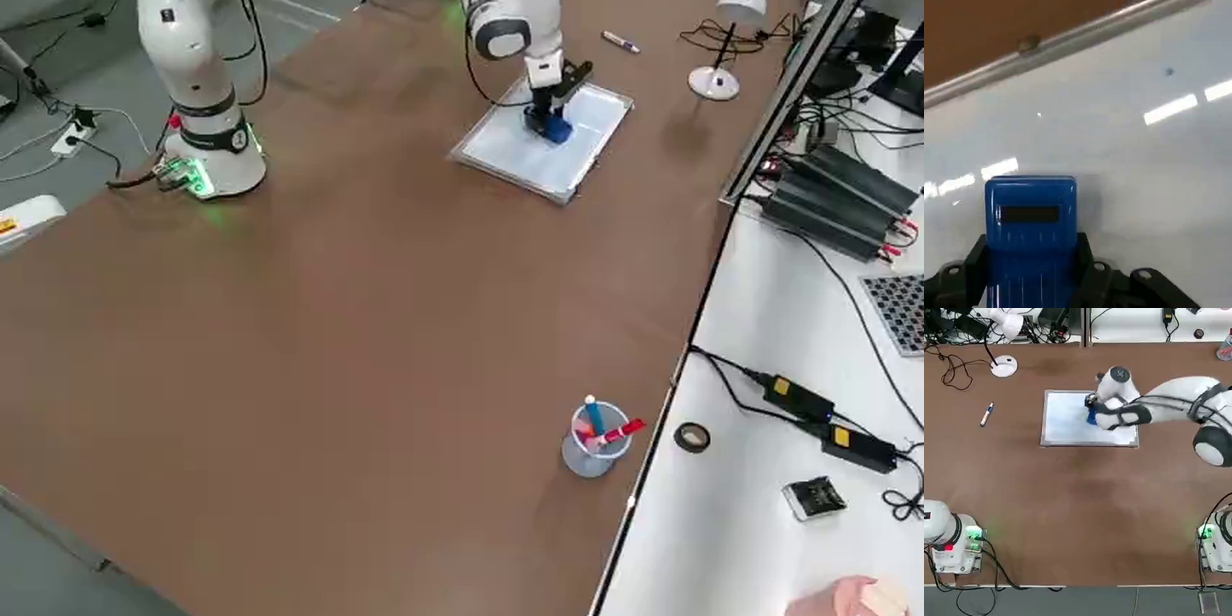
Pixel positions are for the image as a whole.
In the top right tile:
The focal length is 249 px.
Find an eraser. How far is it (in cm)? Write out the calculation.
Position in the image: (1030, 212)
Opposite edges: (987, 241), (1076, 241)
Span in the image = 1076 − 987 = 89 px
Actual span ≈ 4.7 cm
Distance = focal length × actual span / span in the image = 249 × 4.7 / 89 = 13.1 cm
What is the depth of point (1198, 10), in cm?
14.8
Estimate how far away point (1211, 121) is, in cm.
14.7
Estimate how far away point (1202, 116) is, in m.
0.148
